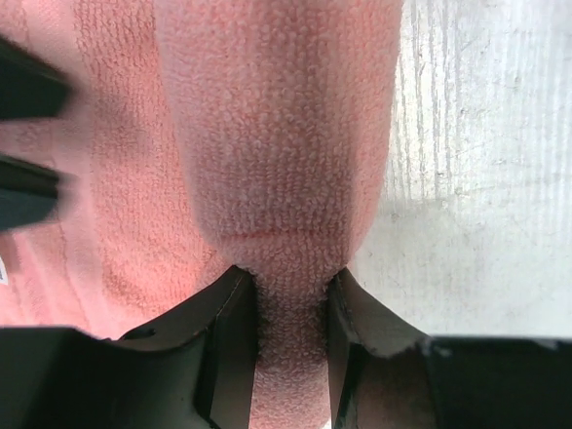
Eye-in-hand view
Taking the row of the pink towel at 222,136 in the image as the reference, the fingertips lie below it.
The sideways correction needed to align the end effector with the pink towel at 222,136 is 2 cm left.
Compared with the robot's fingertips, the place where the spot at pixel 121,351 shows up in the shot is lower.
